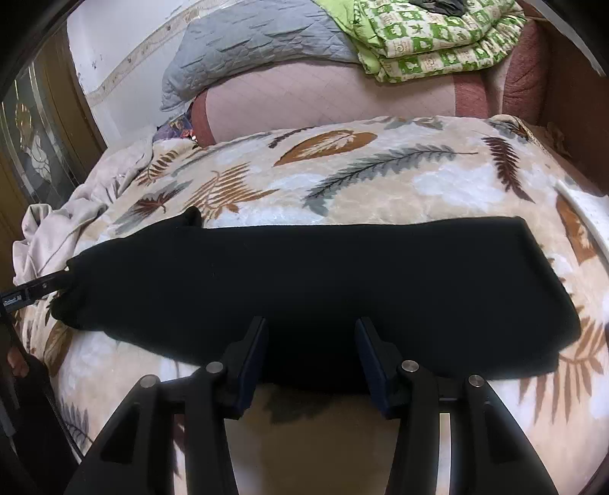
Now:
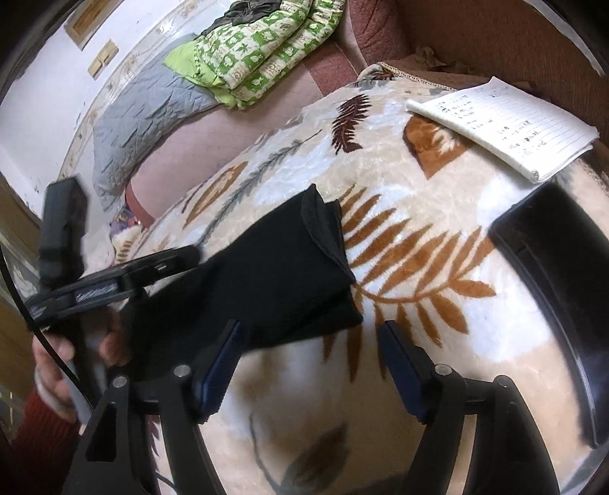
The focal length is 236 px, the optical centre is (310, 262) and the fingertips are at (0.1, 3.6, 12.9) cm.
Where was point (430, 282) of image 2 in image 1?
[581, 352]
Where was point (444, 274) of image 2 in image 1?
[587, 349]
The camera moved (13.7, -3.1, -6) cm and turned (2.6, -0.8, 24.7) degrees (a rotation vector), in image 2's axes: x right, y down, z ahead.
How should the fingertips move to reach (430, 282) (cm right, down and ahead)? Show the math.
Same point in image 1: (581, 352)
Lens distortion: too large to triangulate
Estimated depth ≈ 12.1 cm
Right of the camera ≈ 6.8 cm
Down from the camera ≈ 1.2 cm
Offset = (right, down, depth) − fingertips = (6.8, 1.2, 12.1) − (0.1, 3.6, 12.9) = (6.7, -2.4, -0.8) cm
Would closing now pinch that exact spot? no
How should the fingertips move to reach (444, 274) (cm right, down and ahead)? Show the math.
Same point in image 1: (587, 349)
Lens distortion: too large to triangulate
Estimated depth ≈ 11.9 cm
Right of the camera ≈ 7.7 cm
Down from the camera ≈ 0.7 cm
Offset = (right, down, depth) − fingertips = (7.7, 0.7, 11.9) − (0.1, 3.6, 12.9) = (7.6, -2.9, -1.0) cm
Would closing now pinch that exact spot? no
